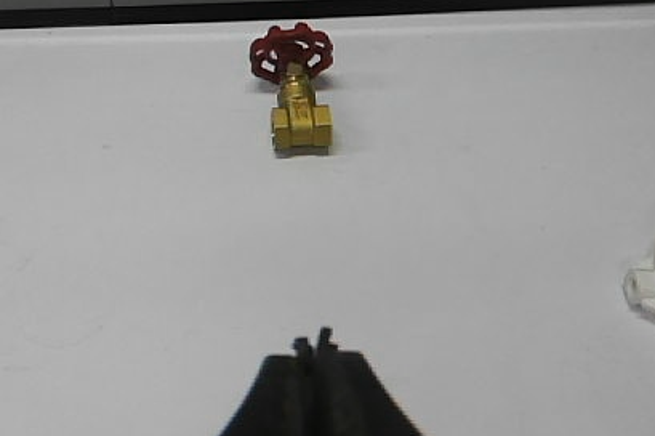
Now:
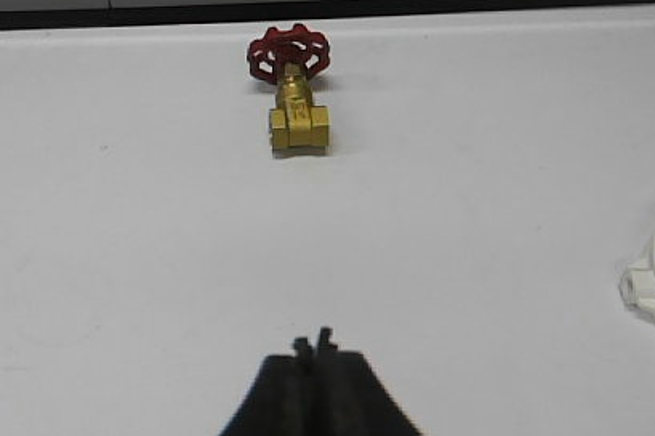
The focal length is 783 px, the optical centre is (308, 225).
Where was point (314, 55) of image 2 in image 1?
[316, 54]
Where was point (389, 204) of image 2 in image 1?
[392, 204]
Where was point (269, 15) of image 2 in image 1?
[272, 14]
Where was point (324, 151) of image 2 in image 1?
[326, 150]
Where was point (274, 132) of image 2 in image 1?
[277, 131]
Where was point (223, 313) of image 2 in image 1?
[225, 313]
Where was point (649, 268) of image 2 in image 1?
[653, 268]
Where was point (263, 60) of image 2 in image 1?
[265, 59]
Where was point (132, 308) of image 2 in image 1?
[133, 308]
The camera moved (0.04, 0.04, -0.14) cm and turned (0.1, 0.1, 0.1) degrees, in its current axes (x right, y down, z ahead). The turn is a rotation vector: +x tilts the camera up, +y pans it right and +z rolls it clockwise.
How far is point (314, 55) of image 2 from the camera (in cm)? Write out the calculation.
Match in image 1: (316, 54)
Lens distortion: small
Corrected for the turn = (316, 54) rotated by (-0.1, -0.1, -0.1) degrees = (314, 55)
Shift in x = 314 - 314 = 0 px, too small to triangulate
Depth ≈ 49.1 cm
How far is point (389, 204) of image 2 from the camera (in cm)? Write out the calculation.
Match in image 1: (392, 204)
Lens distortion: small
Corrected for the turn = (392, 204) rotated by (-0.1, -0.1, -0.1) degrees = (391, 205)
Shift in x = 391 - 389 = 2 px, too small to triangulate
Depth ≈ 44.3 cm
